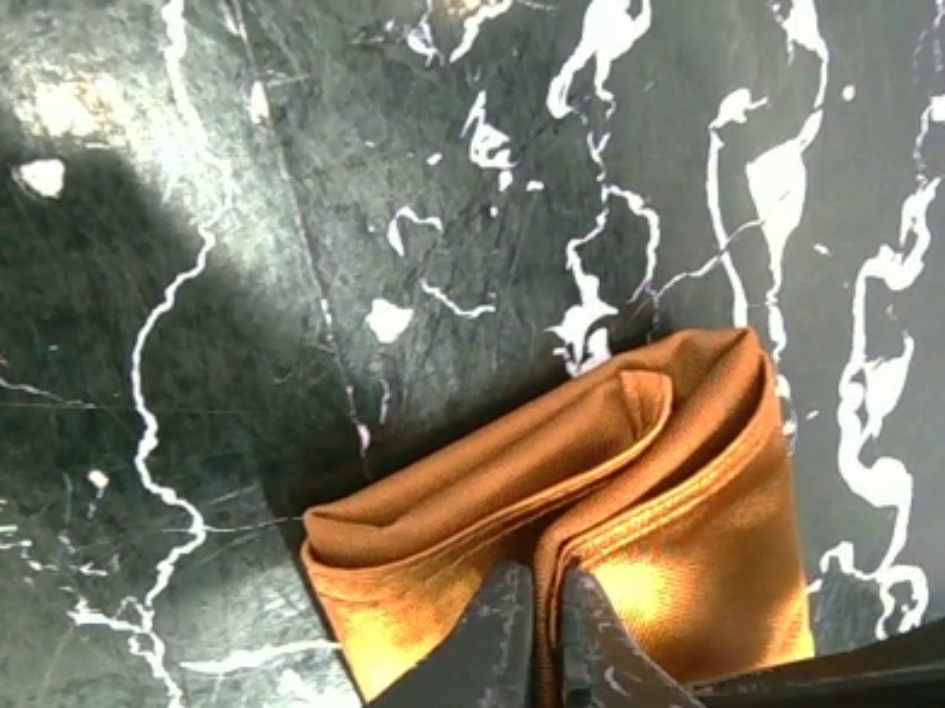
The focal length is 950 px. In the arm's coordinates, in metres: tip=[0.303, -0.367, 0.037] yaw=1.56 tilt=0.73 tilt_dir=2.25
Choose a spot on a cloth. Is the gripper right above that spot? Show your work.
Cloth: pixel (646, 477)
Spot straight below the gripper: (554, 590)
Gap right in the picture ~ 0.019 m
Gap up in the picture ~ 0.013 m
Picture right, in the arm's axes = (cos(yaw), sin(yaw)) = (cos(1.56), sin(1.56)) = (0.011, 1.000)
Picture up, in the arm's axes = (-sin(yaw), cos(yaw)) = (-1.000, 0.011)
Move = gap right * picture right + gap up * picture up = 0.019 * (0.011, 1.000) + 0.013 * (-1.000, 0.011) = (-0.013, 0.019) m
Goal = tip + move = (0.303, -0.367) + (-0.013, 0.019) = (0.290, -0.348) m
Length of the move = sqrt((-0.013)**2 + 0.019**2) = 0.023 m
Lined up (within 0.02 m)? 0.023 >= 0.02, so no
